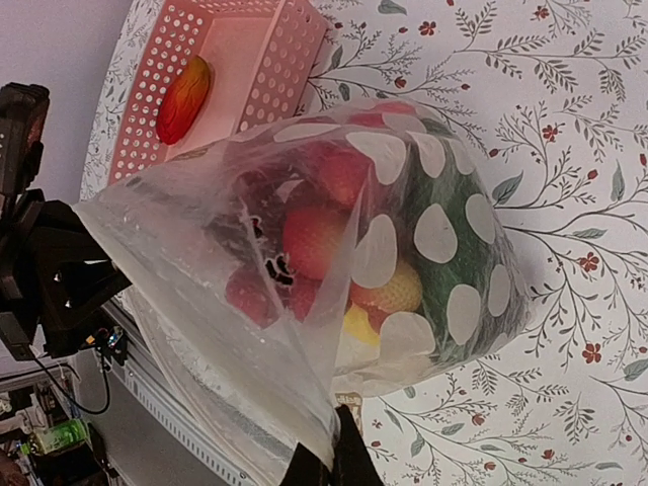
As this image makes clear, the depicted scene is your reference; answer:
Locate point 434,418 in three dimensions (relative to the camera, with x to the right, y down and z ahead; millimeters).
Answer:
(101, 163, 279)

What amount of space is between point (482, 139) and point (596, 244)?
126mm

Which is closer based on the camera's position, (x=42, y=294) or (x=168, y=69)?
(x=42, y=294)

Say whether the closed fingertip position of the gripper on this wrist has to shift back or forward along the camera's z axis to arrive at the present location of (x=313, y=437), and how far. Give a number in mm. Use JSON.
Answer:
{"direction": "back", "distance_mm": 22}

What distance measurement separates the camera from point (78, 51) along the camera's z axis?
506mm

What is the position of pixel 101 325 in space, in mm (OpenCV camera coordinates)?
(-410, 155, 529)

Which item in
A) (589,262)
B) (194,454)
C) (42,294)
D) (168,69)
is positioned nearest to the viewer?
(42,294)

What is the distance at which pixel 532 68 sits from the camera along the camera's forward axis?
8.84 inches

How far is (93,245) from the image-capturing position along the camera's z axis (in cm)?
16.0

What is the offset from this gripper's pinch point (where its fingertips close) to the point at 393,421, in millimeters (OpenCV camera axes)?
(64, 122, 204)

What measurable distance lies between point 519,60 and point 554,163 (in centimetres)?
9.1

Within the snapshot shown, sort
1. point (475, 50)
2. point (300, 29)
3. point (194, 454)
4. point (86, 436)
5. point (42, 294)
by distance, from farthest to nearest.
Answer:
point (86, 436) → point (194, 454) → point (300, 29) → point (475, 50) → point (42, 294)

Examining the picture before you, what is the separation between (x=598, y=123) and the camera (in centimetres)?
20.2

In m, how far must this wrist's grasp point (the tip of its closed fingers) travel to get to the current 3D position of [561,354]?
0.235

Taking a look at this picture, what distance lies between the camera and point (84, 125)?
0.582 meters

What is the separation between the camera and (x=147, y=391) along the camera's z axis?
500 millimetres

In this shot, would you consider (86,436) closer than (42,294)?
No

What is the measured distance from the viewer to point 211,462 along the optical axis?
0.434 m

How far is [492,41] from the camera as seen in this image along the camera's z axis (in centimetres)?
23.7

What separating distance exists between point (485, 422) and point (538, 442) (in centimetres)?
5.7

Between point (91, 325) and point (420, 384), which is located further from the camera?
point (91, 325)

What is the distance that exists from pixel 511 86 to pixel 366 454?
0.921 ft

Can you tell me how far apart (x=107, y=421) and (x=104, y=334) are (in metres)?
0.283

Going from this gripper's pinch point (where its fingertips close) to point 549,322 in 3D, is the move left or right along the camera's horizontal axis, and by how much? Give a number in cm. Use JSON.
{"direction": "right", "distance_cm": 17.7}

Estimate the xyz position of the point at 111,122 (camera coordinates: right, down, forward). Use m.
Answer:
(-0.389, -0.217, 0.520)

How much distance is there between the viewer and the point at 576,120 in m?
0.212
